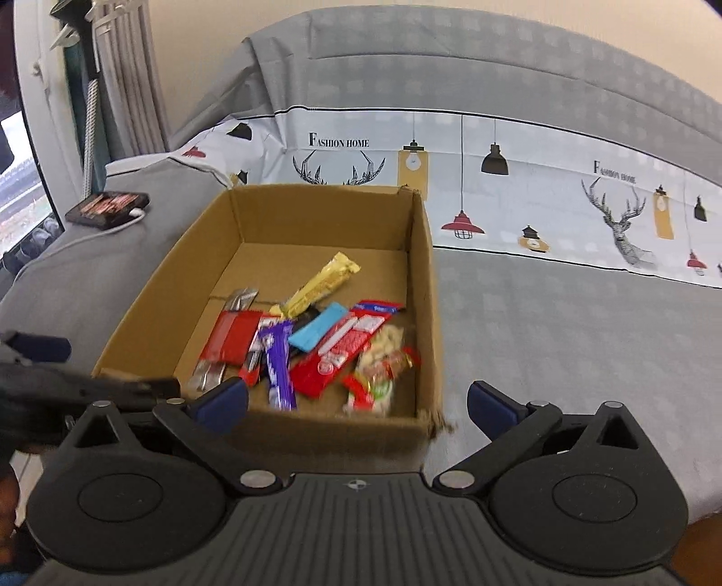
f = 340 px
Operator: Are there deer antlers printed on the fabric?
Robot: Yes, there are.
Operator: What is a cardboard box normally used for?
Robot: Storing or carrying things
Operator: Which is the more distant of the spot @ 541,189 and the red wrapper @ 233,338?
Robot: The spot @ 541,189 is further away.
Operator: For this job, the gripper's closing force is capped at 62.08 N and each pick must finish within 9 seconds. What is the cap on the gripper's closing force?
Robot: The closing force is capped at 62.08 N.
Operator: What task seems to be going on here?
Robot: The gripper seems to be set up to handle the wrapped items in the container.
